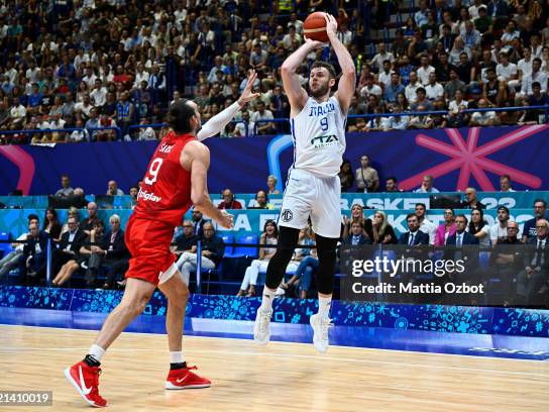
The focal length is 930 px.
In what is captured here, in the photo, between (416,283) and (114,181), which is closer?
(416,283)

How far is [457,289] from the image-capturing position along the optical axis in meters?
11.3

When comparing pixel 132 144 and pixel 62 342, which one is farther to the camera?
pixel 132 144

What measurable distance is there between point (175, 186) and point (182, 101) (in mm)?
636

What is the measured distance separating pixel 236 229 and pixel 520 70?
5541 millimetres

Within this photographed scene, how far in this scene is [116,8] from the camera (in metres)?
24.0

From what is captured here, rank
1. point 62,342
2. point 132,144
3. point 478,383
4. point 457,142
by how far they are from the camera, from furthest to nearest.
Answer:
point 132,144, point 457,142, point 62,342, point 478,383

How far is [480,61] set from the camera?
16523mm

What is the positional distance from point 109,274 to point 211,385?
7649mm

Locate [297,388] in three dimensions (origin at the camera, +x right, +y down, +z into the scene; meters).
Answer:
(0.17, 1.34, 6.80)

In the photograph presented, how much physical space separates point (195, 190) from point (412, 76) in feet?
36.0

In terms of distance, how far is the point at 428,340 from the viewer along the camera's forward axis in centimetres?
1050

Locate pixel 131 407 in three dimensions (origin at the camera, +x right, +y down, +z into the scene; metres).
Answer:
(-0.91, 1.29, 5.94)

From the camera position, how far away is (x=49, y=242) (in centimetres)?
1478

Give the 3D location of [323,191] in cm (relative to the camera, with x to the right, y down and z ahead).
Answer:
(42, -13, 791)

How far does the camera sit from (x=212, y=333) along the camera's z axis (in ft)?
36.3

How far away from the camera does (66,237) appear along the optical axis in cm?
1530

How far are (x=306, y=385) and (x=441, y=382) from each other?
1.08 m

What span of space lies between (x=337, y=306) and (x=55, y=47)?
14071mm

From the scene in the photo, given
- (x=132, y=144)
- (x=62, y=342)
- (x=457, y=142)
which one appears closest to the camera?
(x=62, y=342)

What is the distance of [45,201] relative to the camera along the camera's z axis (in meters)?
18.1

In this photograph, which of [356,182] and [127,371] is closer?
[127,371]

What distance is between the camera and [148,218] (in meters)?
6.40
